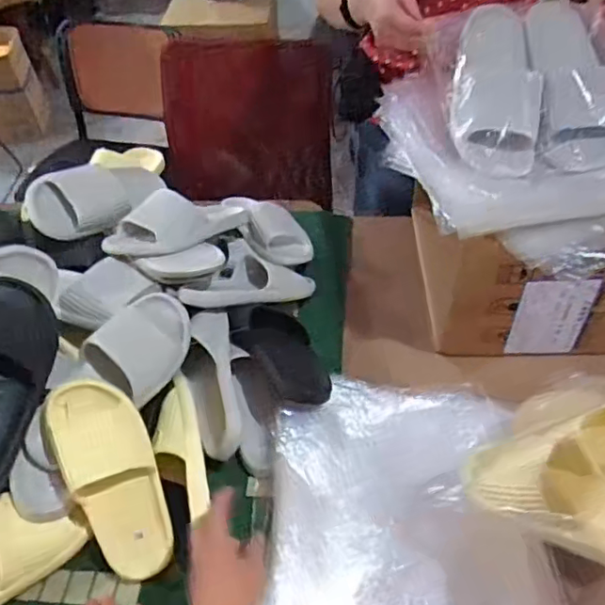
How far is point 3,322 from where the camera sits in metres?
0.677

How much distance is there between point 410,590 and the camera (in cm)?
63.8

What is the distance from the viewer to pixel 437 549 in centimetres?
65.2

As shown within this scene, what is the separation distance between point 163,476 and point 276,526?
15.2cm

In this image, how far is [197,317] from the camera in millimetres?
847

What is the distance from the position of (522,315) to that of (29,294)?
0.664 metres

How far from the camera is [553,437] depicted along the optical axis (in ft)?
1.971

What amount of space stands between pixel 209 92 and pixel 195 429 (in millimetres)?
990

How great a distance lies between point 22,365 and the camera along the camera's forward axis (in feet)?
2.196

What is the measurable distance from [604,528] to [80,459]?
566 mm

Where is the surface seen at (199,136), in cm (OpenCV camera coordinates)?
(-26.4, -42.6, 151.3)

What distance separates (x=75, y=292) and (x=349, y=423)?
1.351ft

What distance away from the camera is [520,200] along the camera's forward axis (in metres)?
0.751

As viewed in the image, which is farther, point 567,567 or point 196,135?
point 196,135

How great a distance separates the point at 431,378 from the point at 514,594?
1.205ft

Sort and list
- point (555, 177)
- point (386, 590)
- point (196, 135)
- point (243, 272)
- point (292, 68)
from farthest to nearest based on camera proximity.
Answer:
point (196, 135) > point (292, 68) > point (243, 272) > point (555, 177) > point (386, 590)

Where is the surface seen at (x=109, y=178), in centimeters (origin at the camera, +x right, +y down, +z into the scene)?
(-30.5, -19.6, 92.8)

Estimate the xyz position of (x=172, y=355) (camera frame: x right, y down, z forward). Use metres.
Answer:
(-0.169, 0.069, 0.754)

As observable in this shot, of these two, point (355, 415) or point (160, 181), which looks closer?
point (355, 415)

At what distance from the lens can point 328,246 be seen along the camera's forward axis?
3.393ft

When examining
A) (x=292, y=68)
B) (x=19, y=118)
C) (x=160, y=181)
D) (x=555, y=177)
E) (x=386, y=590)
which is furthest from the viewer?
(x=19, y=118)

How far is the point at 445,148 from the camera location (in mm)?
779
